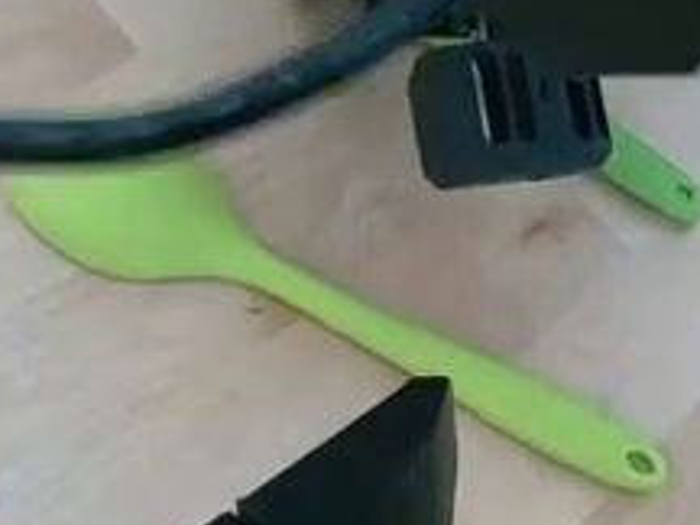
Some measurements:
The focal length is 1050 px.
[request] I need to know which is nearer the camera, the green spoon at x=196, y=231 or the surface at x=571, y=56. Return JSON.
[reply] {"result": "surface at x=571, y=56"}
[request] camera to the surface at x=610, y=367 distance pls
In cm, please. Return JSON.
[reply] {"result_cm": 30.4}
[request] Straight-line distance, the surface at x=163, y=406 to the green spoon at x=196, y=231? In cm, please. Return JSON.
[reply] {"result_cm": 4.8}
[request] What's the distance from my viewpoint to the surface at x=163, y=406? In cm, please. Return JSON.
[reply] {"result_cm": 28.3}
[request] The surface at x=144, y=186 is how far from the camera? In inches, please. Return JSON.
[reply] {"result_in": 11.9}
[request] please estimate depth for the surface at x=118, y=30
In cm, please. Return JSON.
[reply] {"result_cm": 32.4}
